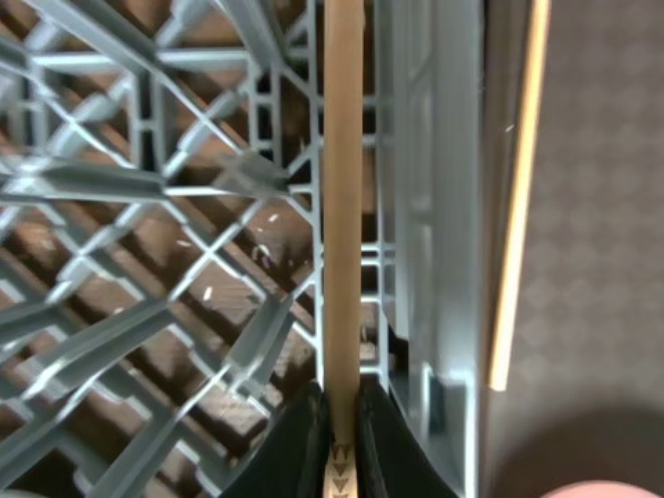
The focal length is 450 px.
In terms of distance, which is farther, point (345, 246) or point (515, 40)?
point (515, 40)

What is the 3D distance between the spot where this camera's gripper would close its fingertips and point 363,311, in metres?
0.102

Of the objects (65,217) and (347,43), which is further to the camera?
(65,217)

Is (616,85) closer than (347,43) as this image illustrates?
No

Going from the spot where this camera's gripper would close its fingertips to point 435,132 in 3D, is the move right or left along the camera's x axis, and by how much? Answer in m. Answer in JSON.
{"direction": "right", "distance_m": 0.025}

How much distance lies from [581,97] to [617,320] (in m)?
0.102

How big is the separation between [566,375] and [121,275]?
20.5 cm

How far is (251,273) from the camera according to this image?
19.5cm

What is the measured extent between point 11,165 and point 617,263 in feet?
0.882

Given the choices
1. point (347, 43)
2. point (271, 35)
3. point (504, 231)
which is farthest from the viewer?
point (504, 231)

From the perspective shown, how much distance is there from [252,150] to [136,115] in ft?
0.162

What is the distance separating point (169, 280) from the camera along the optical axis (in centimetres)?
19.9

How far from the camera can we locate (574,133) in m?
0.197

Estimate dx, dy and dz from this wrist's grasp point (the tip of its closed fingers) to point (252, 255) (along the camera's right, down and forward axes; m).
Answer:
(-0.034, -0.031, 0.102)

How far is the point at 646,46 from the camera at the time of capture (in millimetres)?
193

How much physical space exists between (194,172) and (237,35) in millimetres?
59

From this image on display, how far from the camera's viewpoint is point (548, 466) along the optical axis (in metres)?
0.211

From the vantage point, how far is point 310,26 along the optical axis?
0.585 feet

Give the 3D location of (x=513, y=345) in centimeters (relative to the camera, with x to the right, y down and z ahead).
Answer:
(8.4, 4.4, 20.6)

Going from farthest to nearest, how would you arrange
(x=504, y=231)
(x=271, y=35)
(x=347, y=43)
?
(x=504, y=231) → (x=271, y=35) → (x=347, y=43)

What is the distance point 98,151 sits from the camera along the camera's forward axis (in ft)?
0.622

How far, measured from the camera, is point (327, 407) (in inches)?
3.65

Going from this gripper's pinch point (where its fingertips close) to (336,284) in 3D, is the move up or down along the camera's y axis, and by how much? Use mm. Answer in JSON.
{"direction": "up", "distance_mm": 27}

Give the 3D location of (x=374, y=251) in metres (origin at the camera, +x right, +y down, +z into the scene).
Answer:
(0.018, 0.001, 0.189)

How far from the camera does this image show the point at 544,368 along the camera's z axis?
0.207 meters

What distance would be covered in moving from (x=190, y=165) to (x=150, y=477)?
12.4 centimetres

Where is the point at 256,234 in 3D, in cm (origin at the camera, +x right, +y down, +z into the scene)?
(-3.3, -0.6, 19.7)
